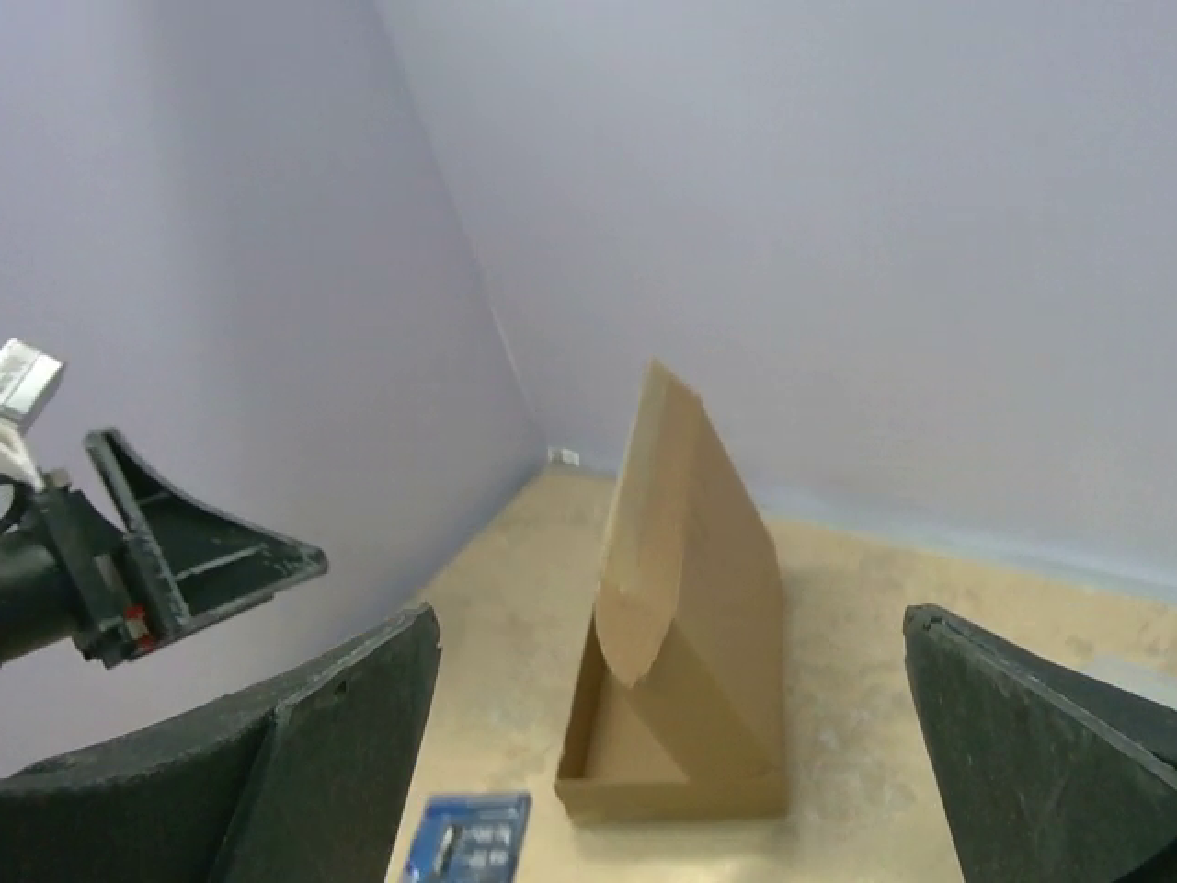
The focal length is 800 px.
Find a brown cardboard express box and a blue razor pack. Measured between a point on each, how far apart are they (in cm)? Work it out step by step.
Brown cardboard express box: at (675, 734), depth ≈ 57.5 cm
Blue razor pack: at (486, 814), depth ≈ 70.5 cm
Offset in the image plane ≈ 20.6 cm
Depth offset = 70.5 - 57.5 = 13.0 cm
Total distance = sqrt(offset in the image plane^2 + depth offset^2) = sqrt(20.6^2 + 13.0^2) = 24.4 cm
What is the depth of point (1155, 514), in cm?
70.9
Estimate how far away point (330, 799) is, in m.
0.099
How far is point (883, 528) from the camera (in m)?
0.871
